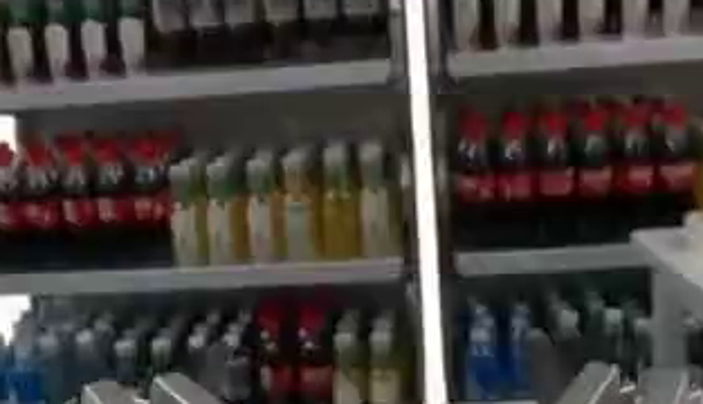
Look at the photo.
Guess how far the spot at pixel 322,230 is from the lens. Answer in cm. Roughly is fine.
Around 138 centimetres.
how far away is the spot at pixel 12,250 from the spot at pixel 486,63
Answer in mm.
Just about 981 millimetres.
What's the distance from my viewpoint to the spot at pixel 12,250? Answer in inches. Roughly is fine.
Looks like 58 inches.
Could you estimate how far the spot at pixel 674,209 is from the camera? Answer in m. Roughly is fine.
The camera is 1.32 metres from the spot at pixel 674,209.
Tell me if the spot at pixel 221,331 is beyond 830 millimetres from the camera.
yes
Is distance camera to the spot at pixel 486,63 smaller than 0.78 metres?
no
